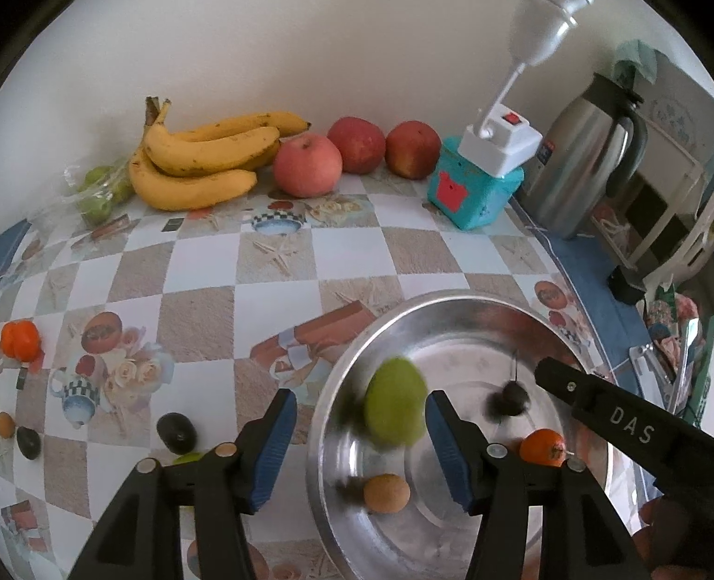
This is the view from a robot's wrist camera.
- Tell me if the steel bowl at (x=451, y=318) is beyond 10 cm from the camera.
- yes
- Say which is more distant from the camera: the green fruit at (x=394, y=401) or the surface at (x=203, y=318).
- the surface at (x=203, y=318)
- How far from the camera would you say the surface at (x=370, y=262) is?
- roughly 24.5 cm
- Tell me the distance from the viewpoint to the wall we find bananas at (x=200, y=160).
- roughly 23.3 cm
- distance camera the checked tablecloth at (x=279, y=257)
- roughly 23.4 cm
